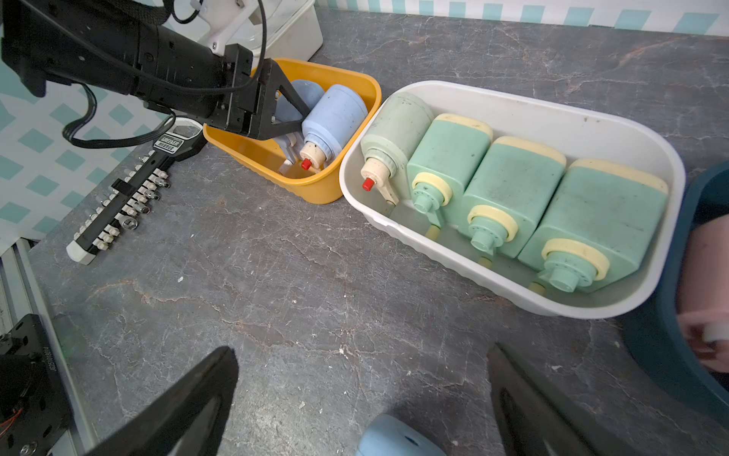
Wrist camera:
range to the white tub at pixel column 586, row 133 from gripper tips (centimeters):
26.8
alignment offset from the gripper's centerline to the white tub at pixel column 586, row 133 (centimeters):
right: 19.9 / up: 5.2
